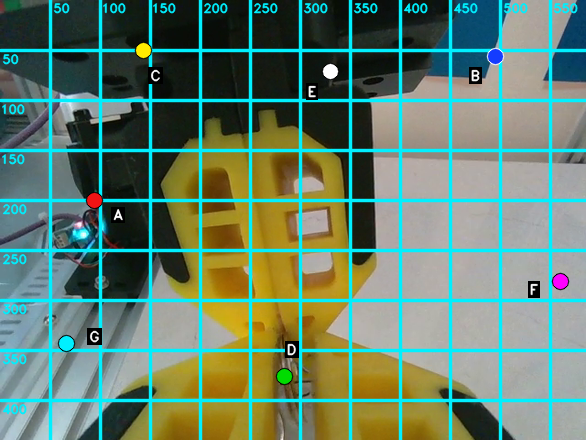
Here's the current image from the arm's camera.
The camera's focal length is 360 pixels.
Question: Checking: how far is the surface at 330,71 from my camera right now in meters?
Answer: 0.071 meters

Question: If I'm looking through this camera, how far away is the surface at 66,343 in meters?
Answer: 0.298 meters

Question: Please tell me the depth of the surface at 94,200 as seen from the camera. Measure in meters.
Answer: 0.371 meters

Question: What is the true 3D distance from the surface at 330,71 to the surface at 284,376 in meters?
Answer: 0.070 meters

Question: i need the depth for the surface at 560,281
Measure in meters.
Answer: 0.390 meters

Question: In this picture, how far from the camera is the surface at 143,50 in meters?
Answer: 0.074 meters

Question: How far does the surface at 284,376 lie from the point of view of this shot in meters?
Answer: 0.088 meters

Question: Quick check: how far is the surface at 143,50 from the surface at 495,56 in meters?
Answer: 0.703 meters

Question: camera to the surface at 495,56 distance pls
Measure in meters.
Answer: 0.611 meters

